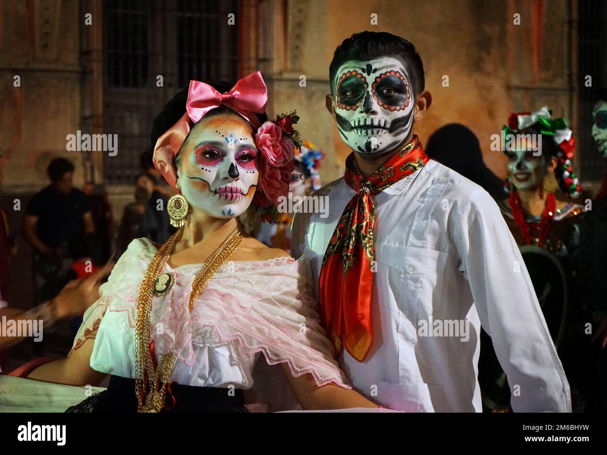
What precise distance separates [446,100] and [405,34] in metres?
0.94

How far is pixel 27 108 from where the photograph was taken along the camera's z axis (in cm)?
621

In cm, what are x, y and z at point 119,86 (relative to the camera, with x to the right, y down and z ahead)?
(-145, -111, 667)

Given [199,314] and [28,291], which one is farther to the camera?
[28,291]

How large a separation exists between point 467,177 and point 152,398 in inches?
110

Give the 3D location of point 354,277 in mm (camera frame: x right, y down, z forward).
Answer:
(173, 169, 2883)

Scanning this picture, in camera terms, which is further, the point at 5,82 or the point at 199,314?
the point at 5,82

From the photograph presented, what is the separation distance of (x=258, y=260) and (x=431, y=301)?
1.97 ft

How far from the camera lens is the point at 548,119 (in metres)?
4.79

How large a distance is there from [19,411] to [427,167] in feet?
5.66

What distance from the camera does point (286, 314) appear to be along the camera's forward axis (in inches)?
112

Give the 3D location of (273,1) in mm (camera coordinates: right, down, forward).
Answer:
(-214, -1614, 6051)

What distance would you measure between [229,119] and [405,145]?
0.63 metres

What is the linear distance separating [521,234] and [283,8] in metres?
2.45

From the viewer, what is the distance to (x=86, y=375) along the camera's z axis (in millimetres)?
2976

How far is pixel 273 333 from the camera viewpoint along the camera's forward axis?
2807 millimetres

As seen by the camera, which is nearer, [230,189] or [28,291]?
[230,189]

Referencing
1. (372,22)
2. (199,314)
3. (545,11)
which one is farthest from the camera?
(545,11)

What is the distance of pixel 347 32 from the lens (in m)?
5.35

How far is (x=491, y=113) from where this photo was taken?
6.46m

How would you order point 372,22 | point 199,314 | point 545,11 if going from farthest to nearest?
point 545,11, point 372,22, point 199,314

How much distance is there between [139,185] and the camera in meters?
6.05

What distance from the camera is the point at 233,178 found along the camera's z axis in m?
2.92
